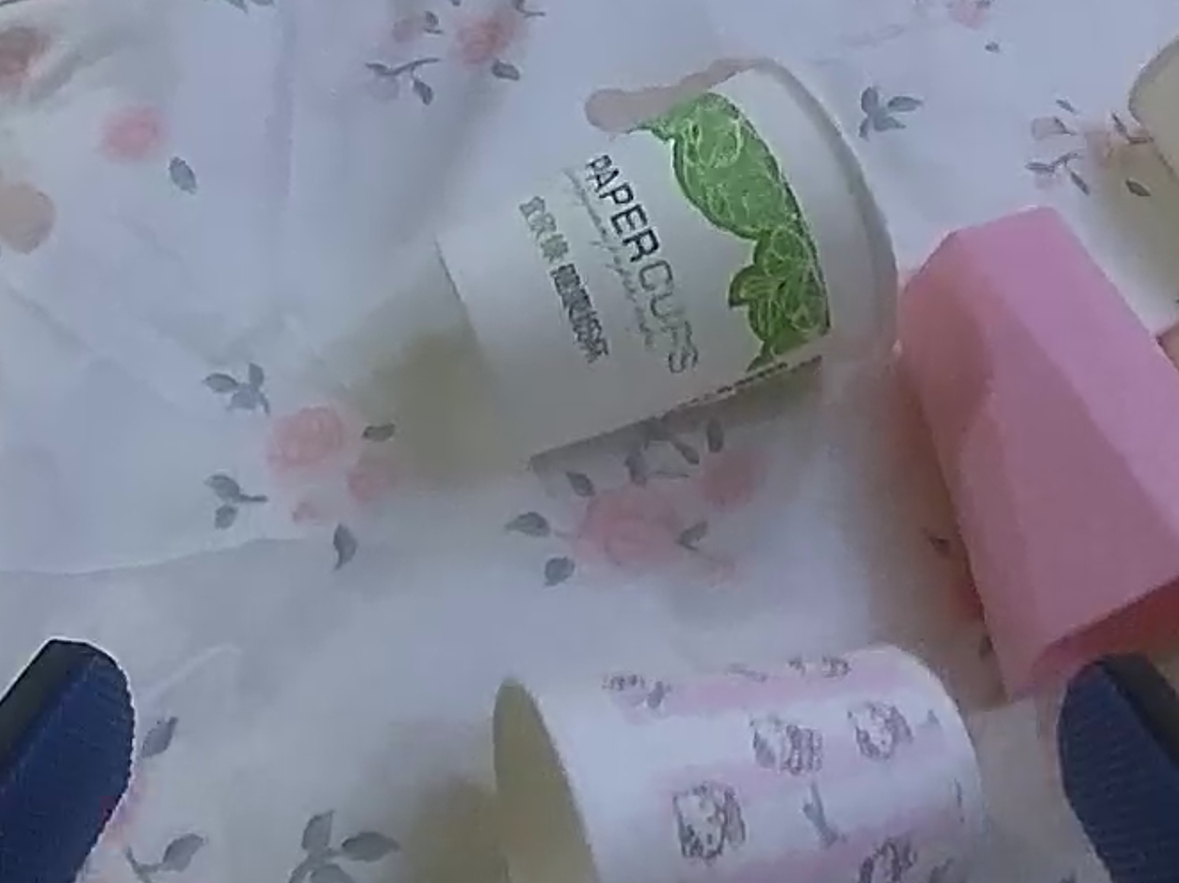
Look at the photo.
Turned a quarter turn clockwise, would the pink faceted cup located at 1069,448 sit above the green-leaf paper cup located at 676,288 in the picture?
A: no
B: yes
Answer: A
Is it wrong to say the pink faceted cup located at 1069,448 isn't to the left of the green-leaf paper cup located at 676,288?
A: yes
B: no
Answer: B
